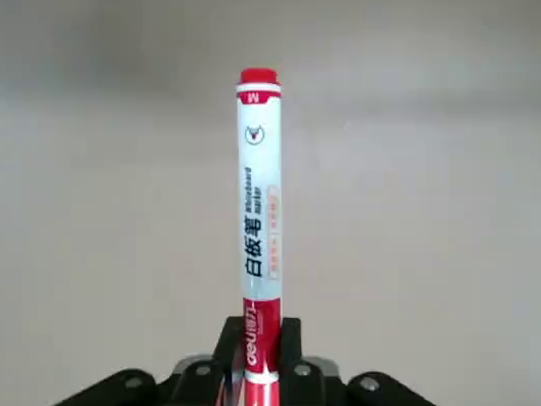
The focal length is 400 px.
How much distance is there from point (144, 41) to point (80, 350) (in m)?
0.29

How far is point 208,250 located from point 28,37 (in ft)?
0.67

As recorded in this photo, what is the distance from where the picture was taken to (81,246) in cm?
34.2

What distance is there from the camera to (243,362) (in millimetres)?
139

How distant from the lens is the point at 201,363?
111 mm

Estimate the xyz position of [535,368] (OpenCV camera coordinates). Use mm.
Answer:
(322, 202, 465)

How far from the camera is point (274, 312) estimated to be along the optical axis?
134 mm

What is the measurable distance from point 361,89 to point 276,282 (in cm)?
22.0

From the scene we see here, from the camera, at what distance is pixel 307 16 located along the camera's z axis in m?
0.28

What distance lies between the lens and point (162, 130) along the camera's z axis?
308mm

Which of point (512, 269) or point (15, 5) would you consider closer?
point (15, 5)

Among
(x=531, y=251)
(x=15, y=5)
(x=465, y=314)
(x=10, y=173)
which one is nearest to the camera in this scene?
(x=15, y=5)

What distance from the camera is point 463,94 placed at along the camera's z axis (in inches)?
12.49

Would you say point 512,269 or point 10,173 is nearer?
point 10,173

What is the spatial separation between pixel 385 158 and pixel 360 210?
51 mm

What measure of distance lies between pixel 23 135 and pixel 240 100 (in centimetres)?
24.8

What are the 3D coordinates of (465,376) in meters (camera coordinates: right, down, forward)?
(0.232, 0.207, 0.457)

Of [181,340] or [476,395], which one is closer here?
[181,340]

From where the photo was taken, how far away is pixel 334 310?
15.60 inches

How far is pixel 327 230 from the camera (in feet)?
1.17

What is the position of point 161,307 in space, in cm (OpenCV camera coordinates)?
(-10.2, 9.8, 37.6)

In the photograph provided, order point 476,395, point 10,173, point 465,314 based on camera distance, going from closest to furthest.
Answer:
point 10,173, point 465,314, point 476,395

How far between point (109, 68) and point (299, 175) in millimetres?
164
